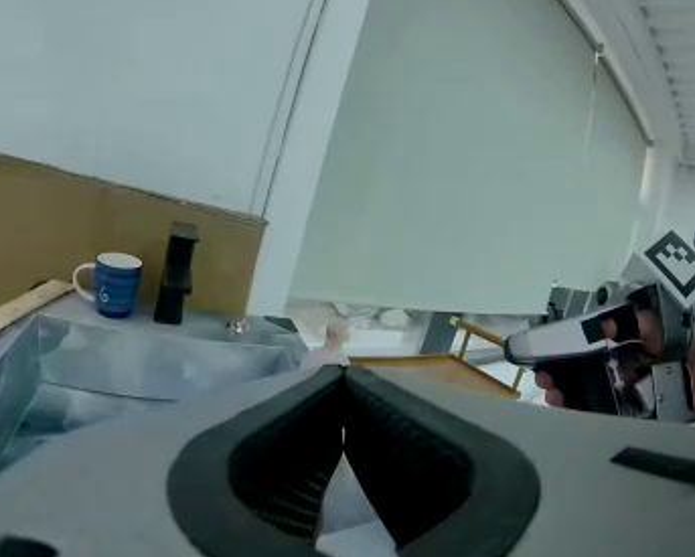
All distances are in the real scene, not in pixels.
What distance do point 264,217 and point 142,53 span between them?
16.31 inches

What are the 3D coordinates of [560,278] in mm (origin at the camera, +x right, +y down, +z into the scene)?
(1406, 47, 1826)

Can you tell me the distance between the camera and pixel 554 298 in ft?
6.30

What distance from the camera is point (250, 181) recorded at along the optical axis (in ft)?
1.94

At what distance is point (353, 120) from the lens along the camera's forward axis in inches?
33.16

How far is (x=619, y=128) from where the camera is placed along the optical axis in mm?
1863

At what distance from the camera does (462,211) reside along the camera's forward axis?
1166 millimetres

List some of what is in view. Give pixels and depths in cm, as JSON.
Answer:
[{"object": "black bottle", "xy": [177, 274], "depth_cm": 42.6}]

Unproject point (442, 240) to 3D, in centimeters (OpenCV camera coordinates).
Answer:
(37.2, -14.3, 115.9)

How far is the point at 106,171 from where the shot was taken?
1.500ft

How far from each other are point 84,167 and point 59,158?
5.2 centimetres

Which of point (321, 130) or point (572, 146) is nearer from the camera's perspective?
point (321, 130)

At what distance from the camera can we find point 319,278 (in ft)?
3.19

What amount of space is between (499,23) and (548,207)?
1.00m

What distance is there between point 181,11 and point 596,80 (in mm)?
2528

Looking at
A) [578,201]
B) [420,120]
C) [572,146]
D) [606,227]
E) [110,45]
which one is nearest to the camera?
[110,45]

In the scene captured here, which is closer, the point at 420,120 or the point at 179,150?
the point at 179,150

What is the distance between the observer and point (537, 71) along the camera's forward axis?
1177mm
